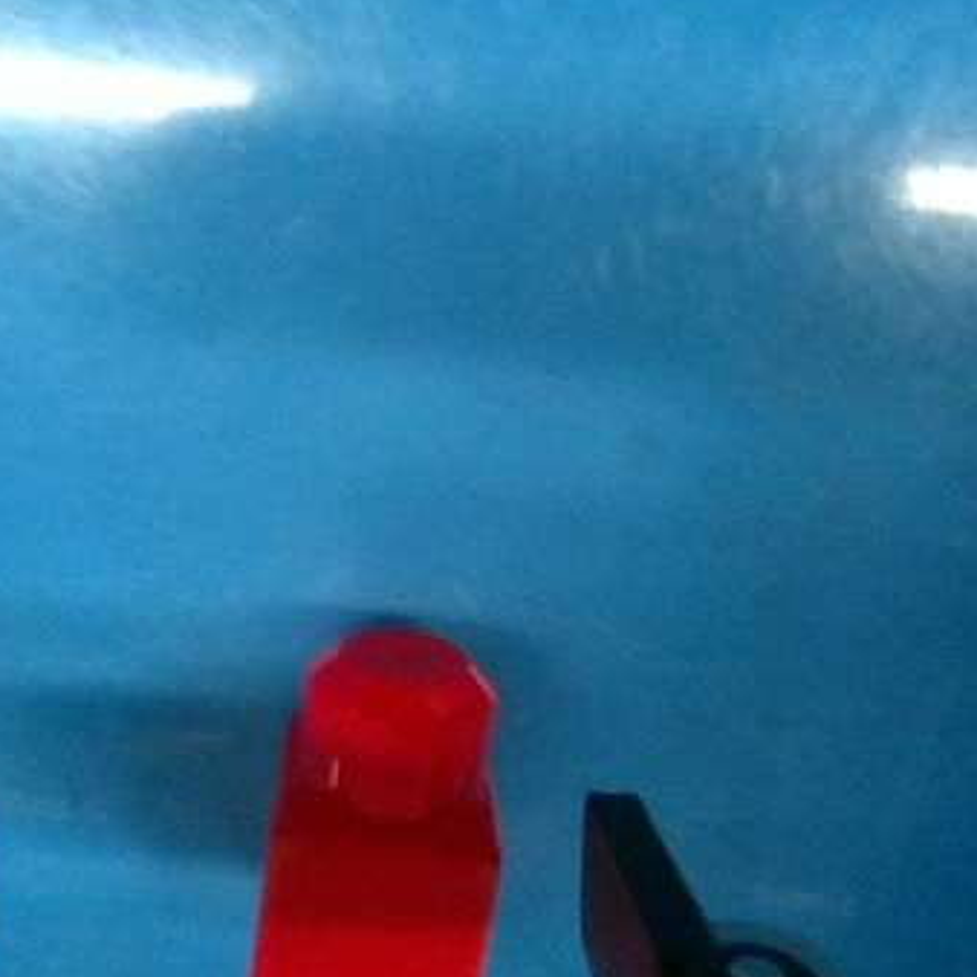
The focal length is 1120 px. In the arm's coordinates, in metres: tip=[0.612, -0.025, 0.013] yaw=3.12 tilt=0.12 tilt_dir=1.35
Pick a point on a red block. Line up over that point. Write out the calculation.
Red block: at (380, 891)
Going straight down, the gripper lands at: (276, 866)
Offset right in the image ≈ 0.015 m
Offset up in the image ≈ 0.008 m, ignoring height (the point only appears below the landing spot because of the viewpoint)
Image right, in the arm's axes = (cos(yaw), sin(yaw)) = (cos(3.12), sin(3.12)) = (-1.000, 0.022)
Image up, in the arm's axes = (-sin(yaw), cos(yaw)) = (-0.022, -1.000)
Move = offset right * image right + offset up * image up = 0.015 * (-1.000, 0.022) + 0.008 * (-0.022, -1.000) = (-0.015, -0.008) m
Target = tip + move = (0.612, -0.025) + (-0.015, -0.008) = (0.597, -0.033) m
Length of the move = sqrt((-0.015)^2 + (-0.008)^2) = 0.017 m
Lined up to begin with (within 0.02 m)? 0.017 < 0.02, so yes
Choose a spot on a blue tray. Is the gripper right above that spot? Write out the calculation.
Blue tray: at (96, 221)
Going straight down, the gripper lands at: (276, 866)
Offset right in the image ≈ -0.023 m
Offset up in the image ≈ 0.093 m
Image right, in the arm's axes = (cos(yaw), sin(yaw)) = (cos(3.12), sin(3.12)) = (-1.000, 0.022)
Image up, in the arm's axes = (-sin(yaw), cos(yaw)) = (-0.022, -1.000)
Move = offset right * image right + offset up * image up = -0.023 * (-1.000, 0.022) + 0.093 * (-0.022, -1.000) = (0.021, -0.094) m
Target = tip + move = (0.612, -0.025) + (0.021, -0.094) = (0.633, -0.119) m
Length of the move = sqrt(0.021^2 + (-0.094)^2) = 0.096 m
Lined up (within 0.02 m)? 0.096 >= 0.02, so no
